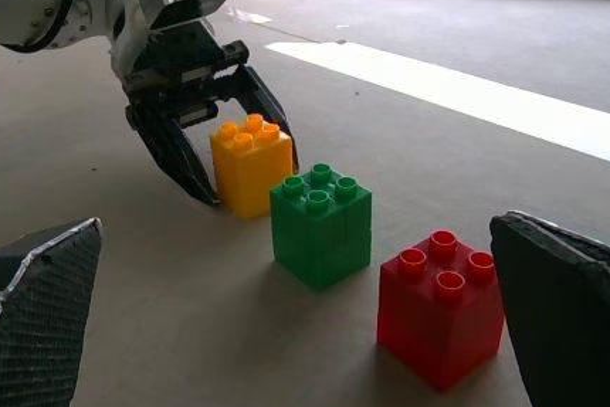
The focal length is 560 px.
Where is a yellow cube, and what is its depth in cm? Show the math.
Position in the image: (250, 151)
Edges: (214, 171), (293, 160)
Size in pixels = √((293 − 214)² + (171 − 160)²) = 80 px
Actual size ≈ 4.0 cm
Depth = focal length × actual size ÷ size in pixels = 560 × 4.0 ÷ 80 = 28.0 cm
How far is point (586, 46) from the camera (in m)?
0.448
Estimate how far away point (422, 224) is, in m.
0.270
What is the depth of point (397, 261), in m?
0.187
